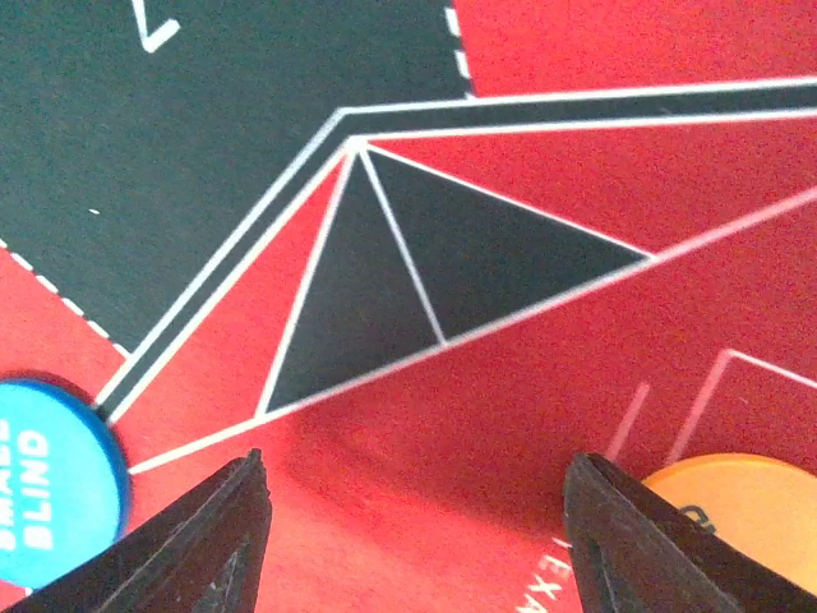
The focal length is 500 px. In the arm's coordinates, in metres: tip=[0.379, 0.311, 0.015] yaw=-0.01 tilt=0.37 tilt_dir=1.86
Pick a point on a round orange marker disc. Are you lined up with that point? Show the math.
Round orange marker disc: at (756, 501)
Where the gripper would land: (420, 472)
Gap right in the picture ≈ 0.061 m
Gap up in the picture ≈ -0.001 m
Picture right, in the arm's axes = (cos(yaw), sin(yaw)) = (cos(-0.01), sin(-0.01)) = (1.000, -0.010)
Picture up, in the arm's axes = (-sin(yaw), cos(yaw)) = (0.010, 1.000)
Move = gap right · picture right + gap up · picture up = 0.061 · (1.000, -0.010) + (-0.001) · (0.010, 1.000) = (0.061, -0.002) m
Goal = tip + move = (0.379, 0.311) + (0.061, -0.002) = (0.440, 0.309) m
Length of the move = √(0.061² + (-0.002)²) = 0.061 m
Lined up (within 0.02 m)? 0.061 ≥ 0.02, so no
